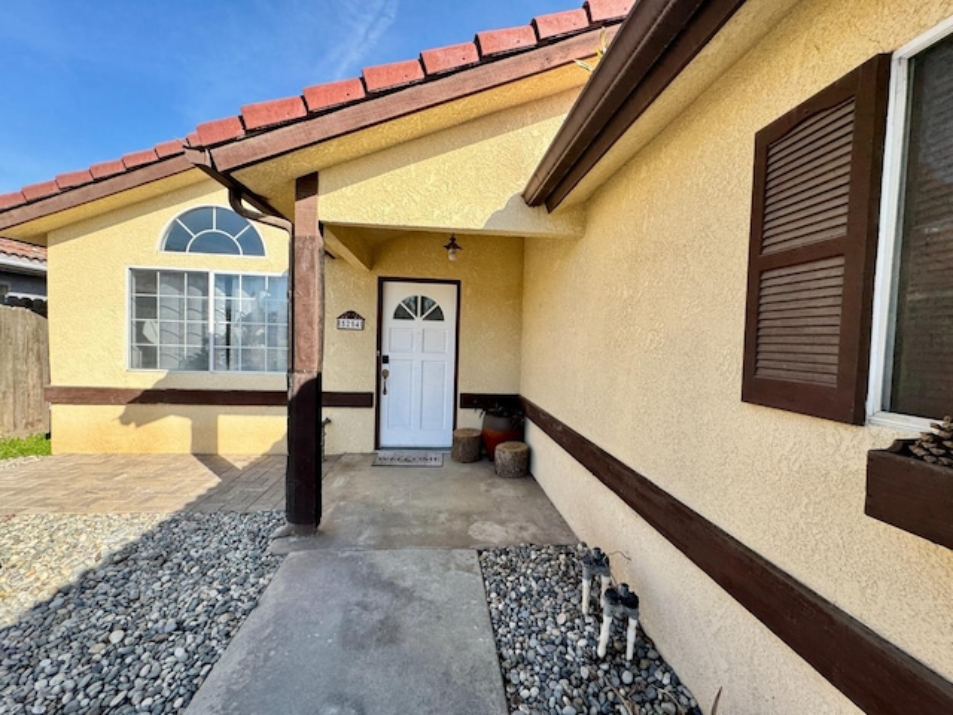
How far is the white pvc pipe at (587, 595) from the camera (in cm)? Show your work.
Edge pixels: (587, 579), (584, 615)
Physical span: about 22.1 cm
Span in the image = sqrt((587 - 584)^2 + (615 - 579)^2) = 36 px
Focal length: about 420 px
Depth = focal length * physical span / span in the image = 420 * 22.1 / 36 = 257.8 cm
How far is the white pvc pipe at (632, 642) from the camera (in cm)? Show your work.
Edge pixels: (633, 618), (628, 661)
Physical span: about 22.8 cm
Span in the image = sqrt((633 - 628)^2 + (661 - 618)^2) = 43 px
Depth = focal length * physical span / span in the image = 420 * 22.8 / 43 = 222.7 cm
